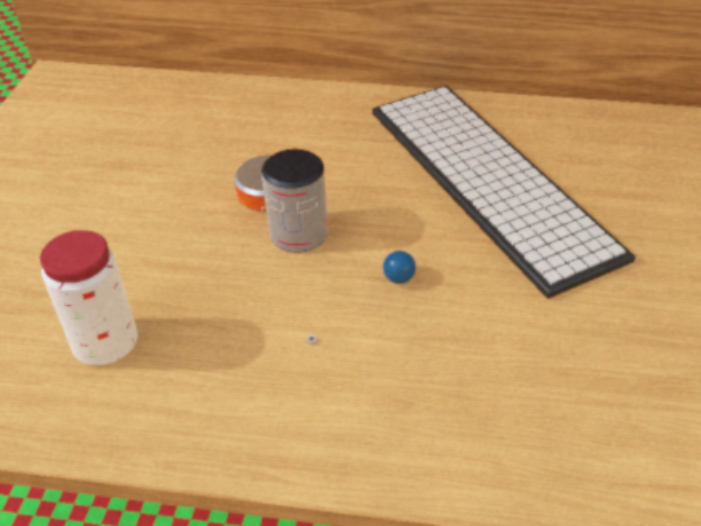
If I'm looking through this camera, how far away is the can at pixel (295, 199), in meters? Use a full sentence. Answer: Looking through the camera, the can at pixel (295, 199) is about 0.99 metres away.
In terms of distance to the camera, which is greater: the keyboard at pixel (504, 191) or the jar at pixel (89, 297)? Use a full sentence. Answer: Between the keyboard at pixel (504, 191) and the jar at pixel (89, 297), the more distant from the lens is the keyboard.
whether the spot at (292, 159) is farther from the viewer than the spot at (600, 143)
True or false? Answer: false
How far away does the ball at pixel (400, 267) sit from the point where this was shot, in meters? Use a full sentence. Answer: From the lens, the ball at pixel (400, 267) is about 0.98 metres away.
From where this photo was taken, how far away is the spot at (172, 260), in meters? Use a full sentence. Answer: Looking through the camera, the spot at (172, 260) is about 1.05 metres away.
